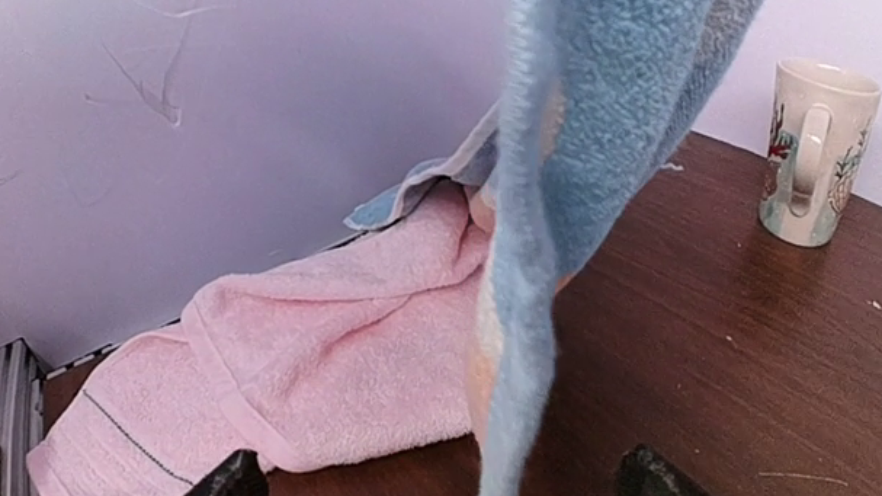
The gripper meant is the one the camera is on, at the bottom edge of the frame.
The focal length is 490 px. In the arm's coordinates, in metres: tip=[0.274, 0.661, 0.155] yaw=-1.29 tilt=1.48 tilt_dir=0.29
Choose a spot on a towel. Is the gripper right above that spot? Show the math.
Towel: at (316, 362)
Spot straight below the gripper: below the image
Gap right in the image: about -0.086 m
Gap up in the image: about 0.147 m
Image right, in the arm's axes = (cos(yaw), sin(yaw)) = (cos(-1.29), sin(-1.29)) = (0.277, -0.961)
Image up, in the arm's axes = (-sin(yaw), cos(yaw)) = (0.961, 0.277)
Move = gap right * image right + gap up * image up = -0.086 * (0.277, -0.961) + 0.147 * (0.961, 0.277) = (0.117, 0.123) m
Goal = tip + move = (0.274, 0.661) + (0.117, 0.123) = (0.391, 0.784) m
Distance to move = sqrt(0.117^2 + 0.123^2) = 0.170 m
Lined up (within 0.02 m)? 0.170 >= 0.02, so no
